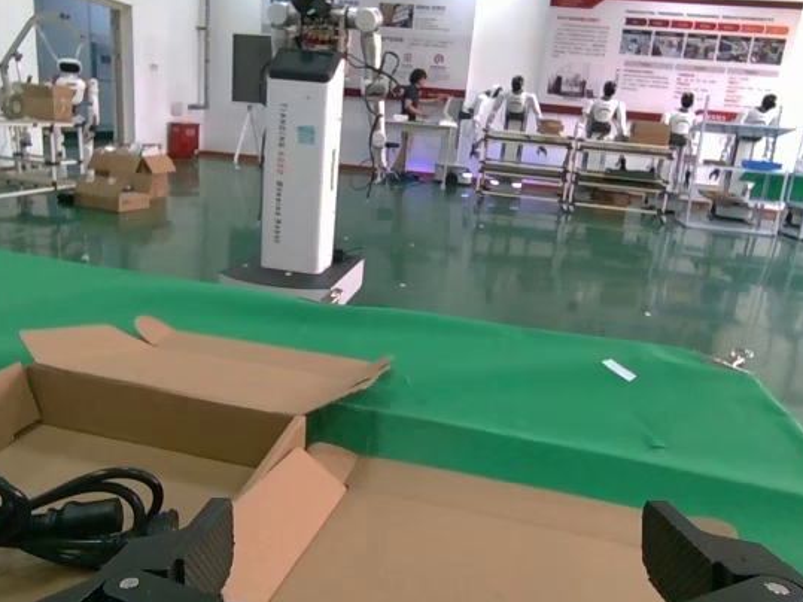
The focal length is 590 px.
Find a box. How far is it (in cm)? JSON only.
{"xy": [647, 133], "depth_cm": 588.8}
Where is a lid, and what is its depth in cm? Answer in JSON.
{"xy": [252, 376], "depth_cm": 56.5}
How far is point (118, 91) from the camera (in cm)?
630.8
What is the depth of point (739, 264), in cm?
450.3
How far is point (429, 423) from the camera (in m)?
0.513
